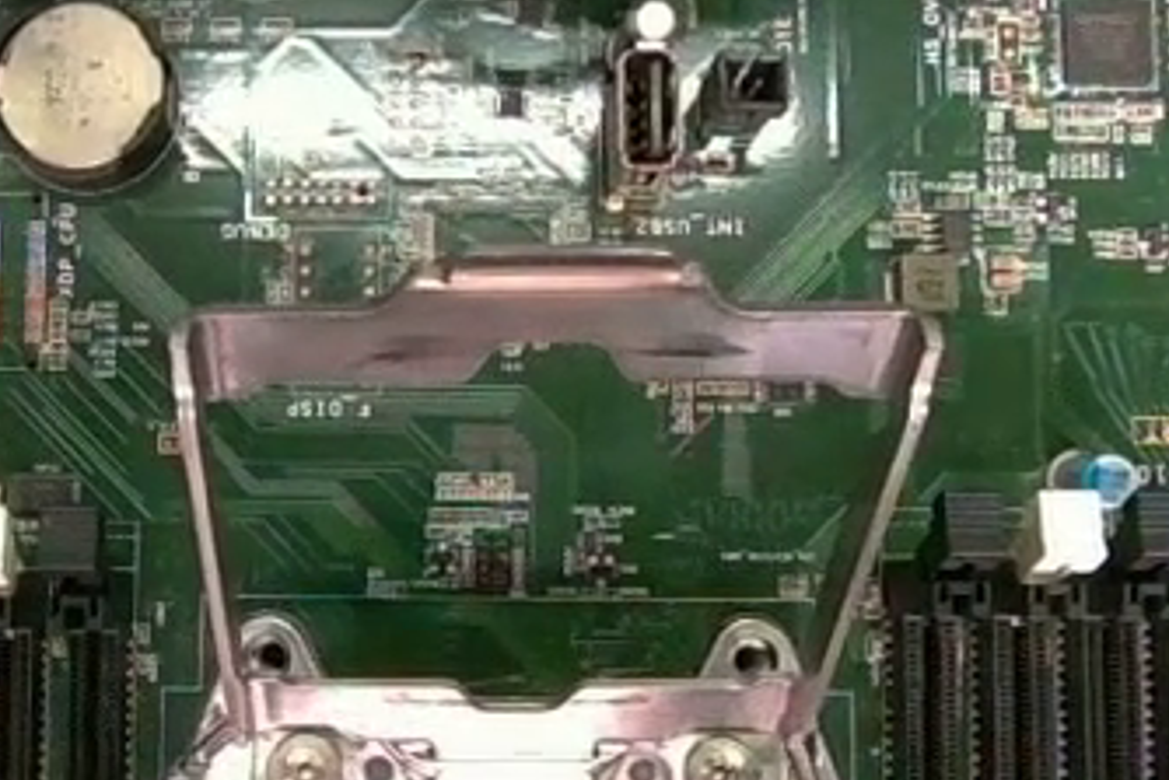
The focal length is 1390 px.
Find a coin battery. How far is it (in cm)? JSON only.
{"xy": [85, 89], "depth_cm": 16.1}
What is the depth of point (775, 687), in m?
0.153
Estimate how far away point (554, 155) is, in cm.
16.6
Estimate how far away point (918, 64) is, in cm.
16.6
